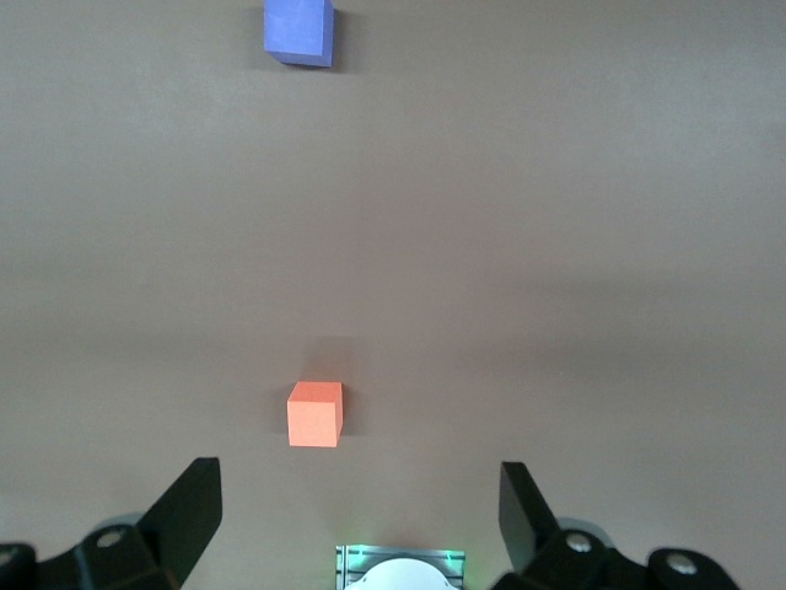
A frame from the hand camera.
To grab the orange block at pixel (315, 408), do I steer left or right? Left.
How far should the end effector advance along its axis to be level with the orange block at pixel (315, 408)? 41.2 centimeters.
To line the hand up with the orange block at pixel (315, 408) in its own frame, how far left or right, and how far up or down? Left: 8.5 centimeters / down: 12.6 centimeters.
